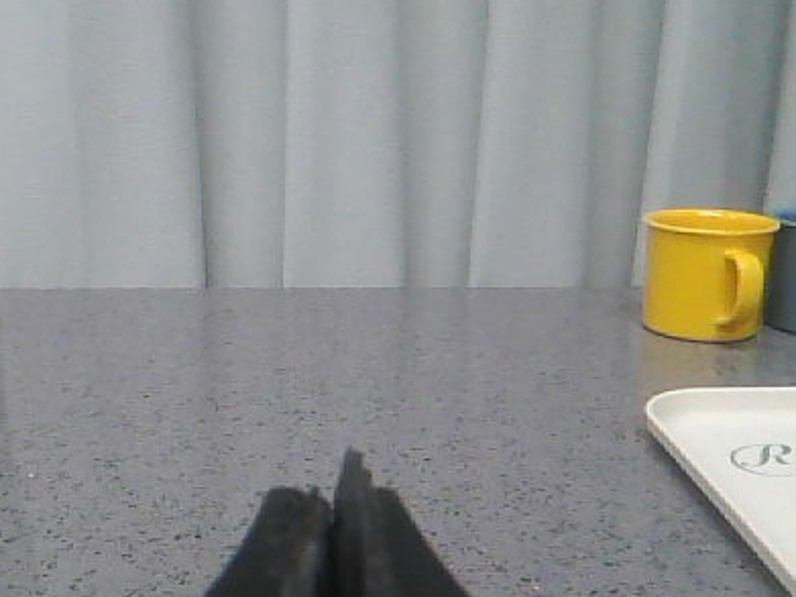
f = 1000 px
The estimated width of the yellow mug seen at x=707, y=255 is 6.6 cm.
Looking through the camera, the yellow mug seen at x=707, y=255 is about 56.9 cm away.
